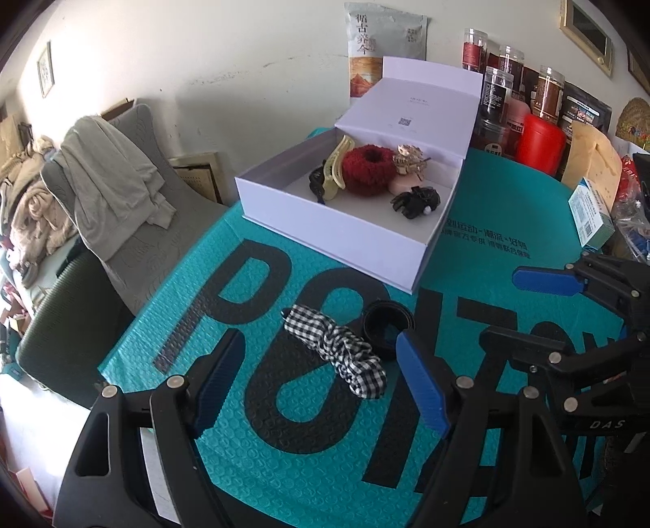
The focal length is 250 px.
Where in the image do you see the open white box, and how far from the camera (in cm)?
(345, 232), 22.7 cm

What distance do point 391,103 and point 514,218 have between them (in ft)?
0.965

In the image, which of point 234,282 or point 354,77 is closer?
point 234,282

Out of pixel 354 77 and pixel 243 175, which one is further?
pixel 354 77

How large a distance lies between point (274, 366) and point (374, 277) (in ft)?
0.402

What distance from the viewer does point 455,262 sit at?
24.1 cm

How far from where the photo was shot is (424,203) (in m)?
0.287

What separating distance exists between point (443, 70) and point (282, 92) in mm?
430

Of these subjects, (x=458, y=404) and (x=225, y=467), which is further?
(x=225, y=467)

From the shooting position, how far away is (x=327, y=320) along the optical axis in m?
0.188

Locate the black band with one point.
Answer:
[386, 329]

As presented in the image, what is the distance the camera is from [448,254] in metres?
0.249

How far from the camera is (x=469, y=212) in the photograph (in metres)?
0.296

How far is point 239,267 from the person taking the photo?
0.259 metres

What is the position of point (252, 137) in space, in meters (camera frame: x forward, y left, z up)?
(0.721, 0.215, 0.401)

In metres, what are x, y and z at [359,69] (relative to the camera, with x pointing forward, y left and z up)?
(0.459, -0.094, 0.452)

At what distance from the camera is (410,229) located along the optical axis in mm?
283

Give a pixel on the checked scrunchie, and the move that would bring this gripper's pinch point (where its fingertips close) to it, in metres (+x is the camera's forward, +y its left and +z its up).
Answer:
(338, 353), offset (0.039, -0.013, -0.029)

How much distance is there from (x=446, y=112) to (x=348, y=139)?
19.4cm

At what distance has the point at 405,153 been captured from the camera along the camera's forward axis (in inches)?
11.77
